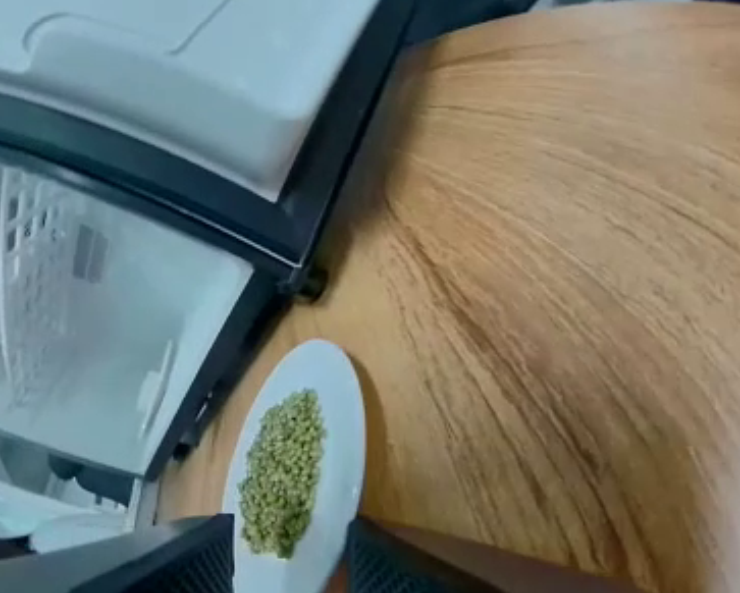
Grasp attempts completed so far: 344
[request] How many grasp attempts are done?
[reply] 344 grasp attempts have been completed.
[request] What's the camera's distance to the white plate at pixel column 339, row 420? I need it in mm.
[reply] 129 millimetres.
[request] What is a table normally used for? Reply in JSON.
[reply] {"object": "table", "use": "holding things on a flat surface"}
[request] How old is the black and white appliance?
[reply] I can't tell its age from the photo.
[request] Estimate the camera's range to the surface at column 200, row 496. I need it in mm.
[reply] 233 millimetres.
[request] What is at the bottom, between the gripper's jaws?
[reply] A white plate of small green pieces
